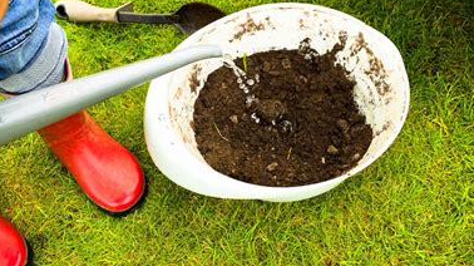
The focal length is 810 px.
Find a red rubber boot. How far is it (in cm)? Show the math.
Position in the image: (97, 163)
Opposite edges: (57, 122), (138, 205)
Span in pixels = √((138 − 57)² + (205 − 122)²) = 116 px
Real span ≈ 13.7 cm
Depth = focal length × real span ÷ span in pixels = 810 × 13.7 ÷ 116 = 95.7 cm
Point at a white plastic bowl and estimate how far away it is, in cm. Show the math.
Position in the image: (262, 38)
Opposite edges: (147, 133), (398, 53)
Span in pixels = √((398 − 147)² + (133 − 53)²) = 263 px
Real span ≈ 29.1 cm
Depth = focal length × real span ÷ span in pixels = 810 × 29.1 ÷ 263 = 89.6 cm
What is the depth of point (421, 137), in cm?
98.2
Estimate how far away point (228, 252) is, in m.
0.94
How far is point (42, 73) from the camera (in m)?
0.84
